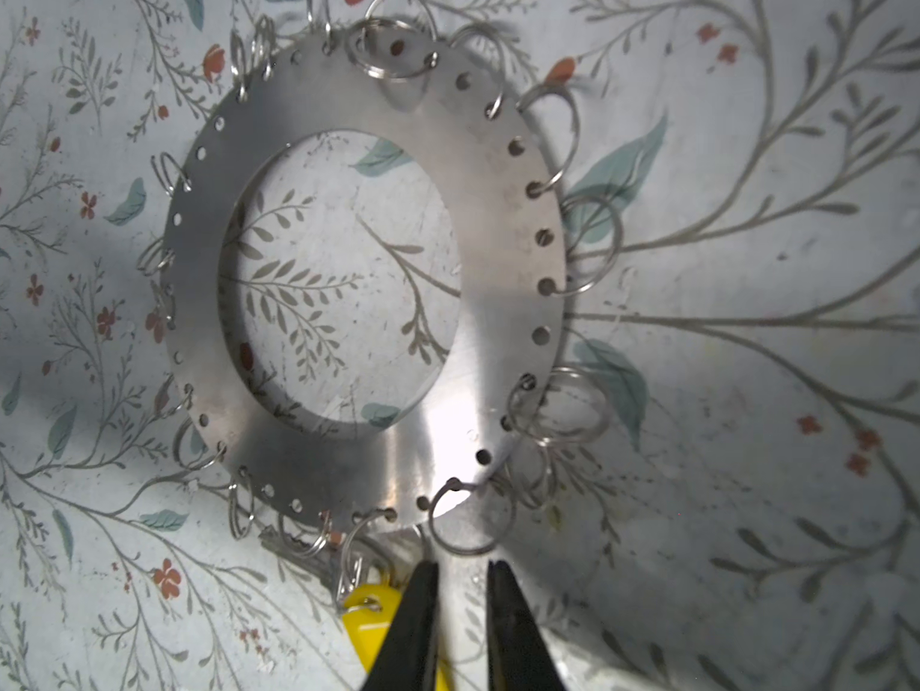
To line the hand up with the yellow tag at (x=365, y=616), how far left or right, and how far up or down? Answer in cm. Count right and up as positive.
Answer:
-2.6, -2.4
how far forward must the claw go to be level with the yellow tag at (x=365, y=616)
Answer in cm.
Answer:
0.8
